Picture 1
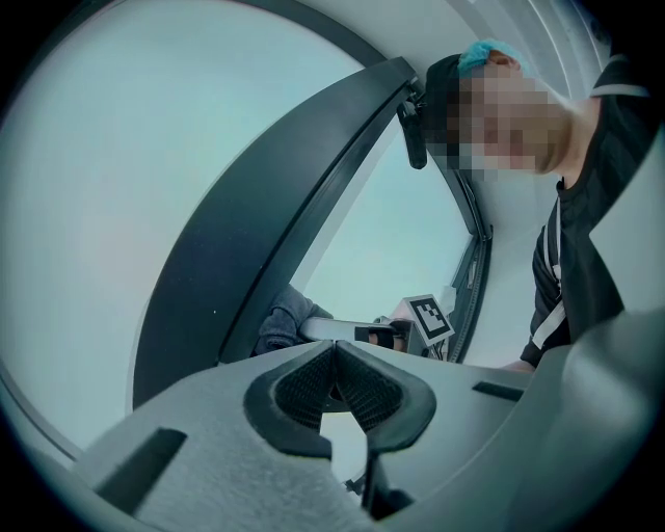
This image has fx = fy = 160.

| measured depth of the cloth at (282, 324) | 0.162 meters. |
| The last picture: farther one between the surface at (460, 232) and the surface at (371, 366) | The surface at (460, 232). |
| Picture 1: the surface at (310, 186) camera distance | 0.153 meters. |
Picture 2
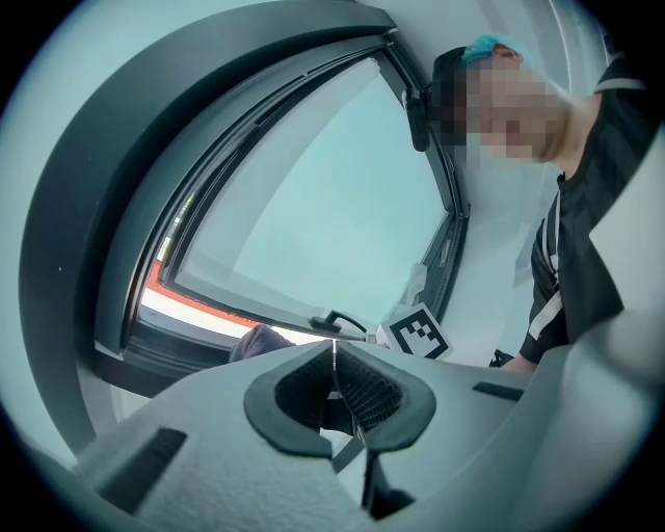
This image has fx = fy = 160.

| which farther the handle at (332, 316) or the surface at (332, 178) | The handle at (332, 316). |
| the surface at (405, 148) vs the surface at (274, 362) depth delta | 0.362 meters. |
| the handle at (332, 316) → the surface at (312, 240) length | 0.247 meters. |
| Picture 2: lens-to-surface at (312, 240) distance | 0.371 meters. |
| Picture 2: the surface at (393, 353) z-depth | 0.081 meters. |
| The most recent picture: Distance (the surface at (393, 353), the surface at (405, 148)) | 0.612 meters. |
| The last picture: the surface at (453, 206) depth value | 0.643 meters. |
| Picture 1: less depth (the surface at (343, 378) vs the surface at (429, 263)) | The surface at (343, 378). |
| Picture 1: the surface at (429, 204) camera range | 0.528 meters. |
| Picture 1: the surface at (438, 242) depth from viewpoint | 0.598 meters. |
